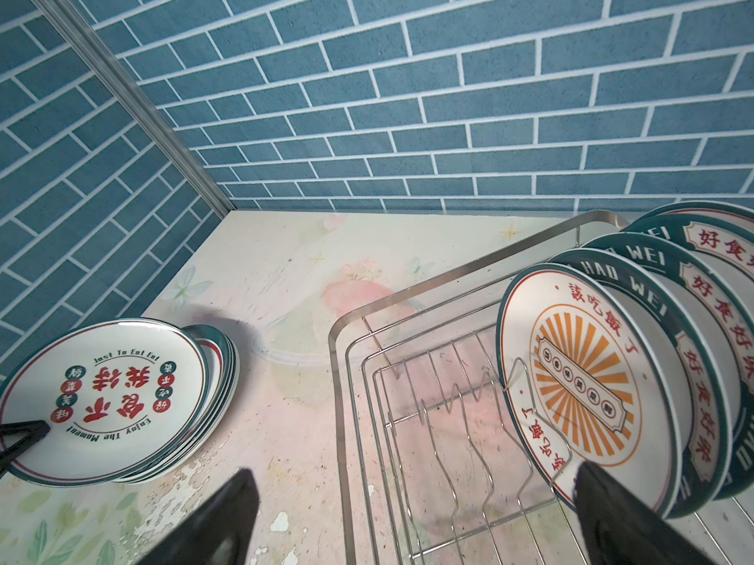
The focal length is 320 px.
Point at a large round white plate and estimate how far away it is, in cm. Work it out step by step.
Position in the image: (114, 383)
Endpoints: (71, 331), (131, 470)
Span in pixels = √((131 − 71)² + (470 − 331)²) = 151 px
Real span ≈ 17.9 cm
Depth = focal length × real span ÷ span in pixels = 320 × 17.9 ÷ 151 = 37.9 cm
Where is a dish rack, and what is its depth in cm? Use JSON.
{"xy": [447, 500], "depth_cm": 31.4}
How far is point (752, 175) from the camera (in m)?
0.39
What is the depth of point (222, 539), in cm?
8.2
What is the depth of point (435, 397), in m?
0.38
